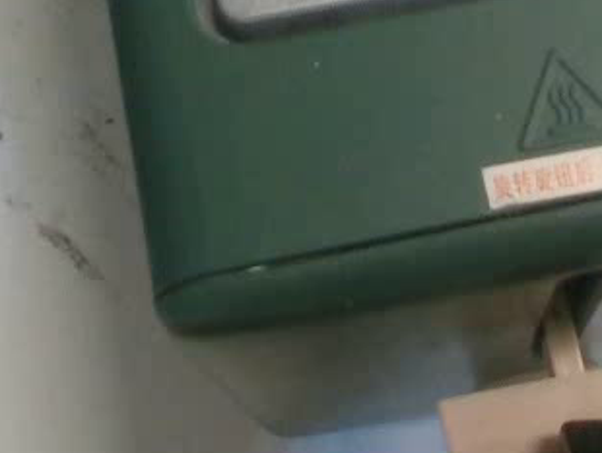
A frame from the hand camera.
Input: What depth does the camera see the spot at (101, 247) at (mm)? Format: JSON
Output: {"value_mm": 336}
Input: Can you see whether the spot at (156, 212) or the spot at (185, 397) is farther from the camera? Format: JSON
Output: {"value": "spot at (185, 397)"}
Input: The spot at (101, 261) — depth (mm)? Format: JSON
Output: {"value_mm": 335}
